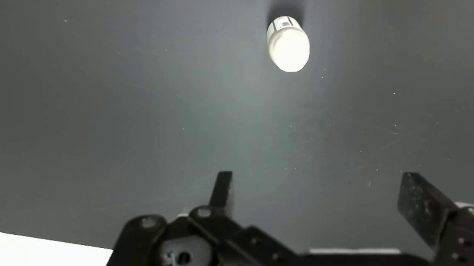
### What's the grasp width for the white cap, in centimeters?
4.8

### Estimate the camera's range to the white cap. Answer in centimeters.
35.0

